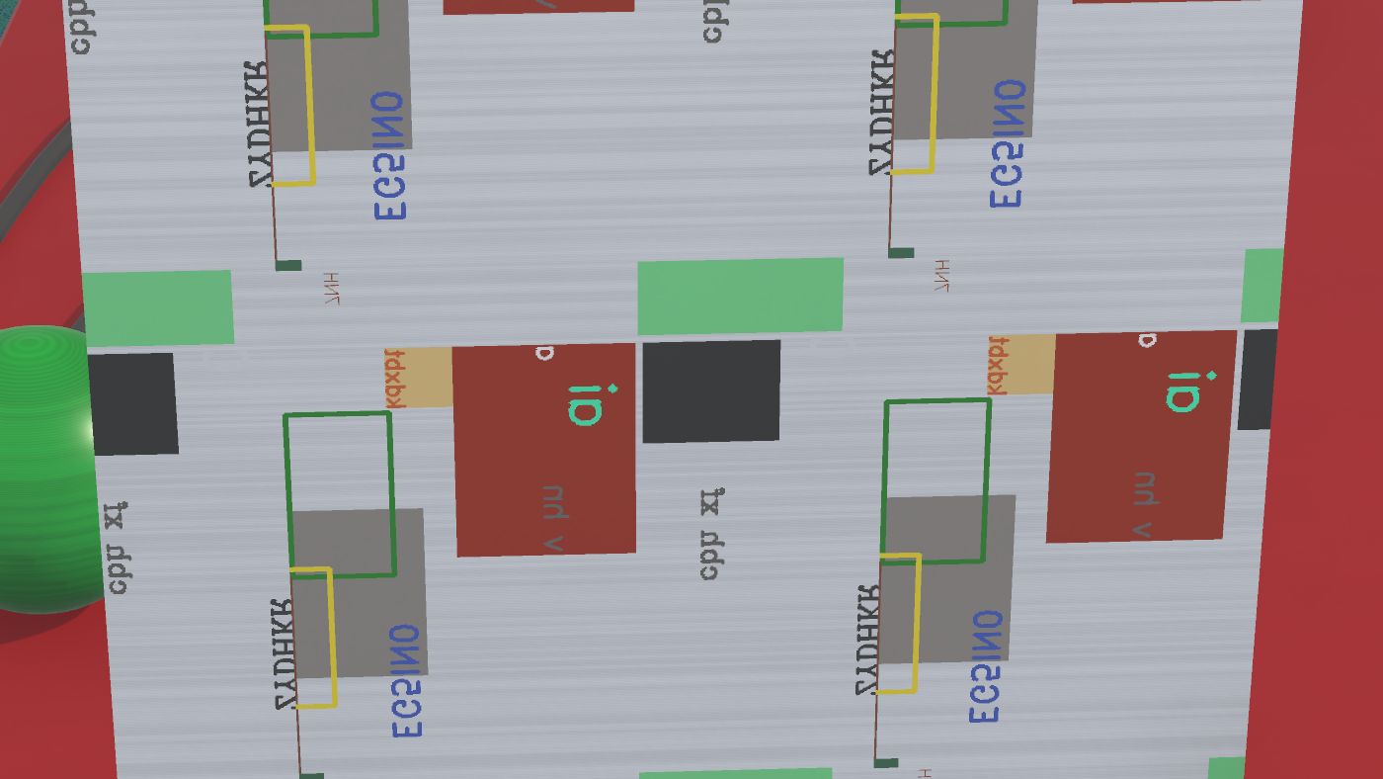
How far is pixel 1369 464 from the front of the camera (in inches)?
43.34

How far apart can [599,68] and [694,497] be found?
0.083 metres

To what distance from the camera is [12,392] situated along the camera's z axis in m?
1.001

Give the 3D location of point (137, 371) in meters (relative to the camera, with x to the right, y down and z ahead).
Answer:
(-0.093, -0.003, 0.746)

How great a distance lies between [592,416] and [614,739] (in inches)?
2.59

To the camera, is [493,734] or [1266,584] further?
[1266,584]

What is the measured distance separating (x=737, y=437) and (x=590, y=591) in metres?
0.039

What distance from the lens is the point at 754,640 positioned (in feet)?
2.553

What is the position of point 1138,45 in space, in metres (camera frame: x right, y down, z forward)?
(0.073, -0.056, 0.727)

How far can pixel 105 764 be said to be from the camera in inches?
38.67

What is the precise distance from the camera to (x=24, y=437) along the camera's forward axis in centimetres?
99.7

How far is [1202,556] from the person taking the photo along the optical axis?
30.49 inches

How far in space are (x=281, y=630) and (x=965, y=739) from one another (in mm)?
123

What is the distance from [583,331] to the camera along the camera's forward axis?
74.7 centimetres

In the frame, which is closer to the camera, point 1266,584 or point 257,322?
point 257,322

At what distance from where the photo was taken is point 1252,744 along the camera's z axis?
99.1cm

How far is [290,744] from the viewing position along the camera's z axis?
78.4cm

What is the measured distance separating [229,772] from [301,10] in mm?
148

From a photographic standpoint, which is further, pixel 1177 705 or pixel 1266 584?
pixel 1266 584

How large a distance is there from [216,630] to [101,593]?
256mm

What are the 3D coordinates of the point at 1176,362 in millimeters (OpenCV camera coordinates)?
(82, -5, 756)
